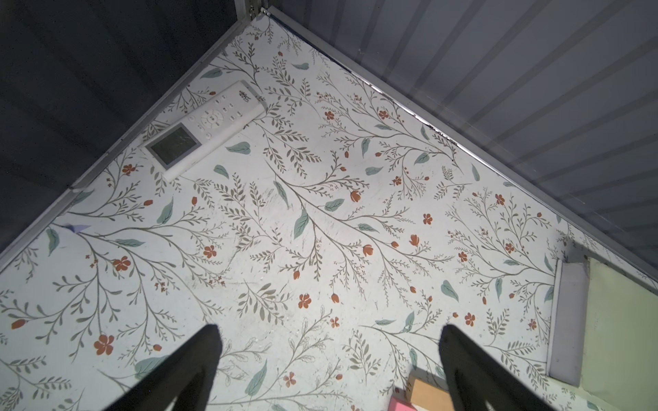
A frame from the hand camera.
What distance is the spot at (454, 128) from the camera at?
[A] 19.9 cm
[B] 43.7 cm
B
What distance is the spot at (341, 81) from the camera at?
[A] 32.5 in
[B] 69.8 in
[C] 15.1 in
C
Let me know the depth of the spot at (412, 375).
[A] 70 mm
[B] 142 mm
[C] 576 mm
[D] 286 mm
D
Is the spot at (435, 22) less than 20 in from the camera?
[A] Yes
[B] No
A
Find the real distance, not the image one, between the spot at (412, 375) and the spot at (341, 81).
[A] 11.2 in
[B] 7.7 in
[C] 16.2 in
C
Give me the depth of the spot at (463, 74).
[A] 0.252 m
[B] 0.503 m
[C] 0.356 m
C
